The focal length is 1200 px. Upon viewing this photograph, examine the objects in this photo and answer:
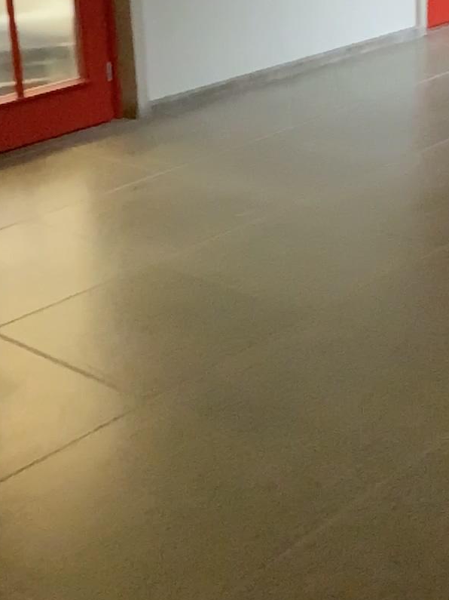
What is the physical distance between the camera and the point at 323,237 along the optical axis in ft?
13.6

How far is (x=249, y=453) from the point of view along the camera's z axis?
114 inches

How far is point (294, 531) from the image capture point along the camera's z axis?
2598mm

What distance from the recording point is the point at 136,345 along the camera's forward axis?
136 inches

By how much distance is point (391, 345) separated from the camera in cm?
339

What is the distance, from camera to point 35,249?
13.7 ft

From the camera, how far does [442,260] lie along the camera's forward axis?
3.92 m
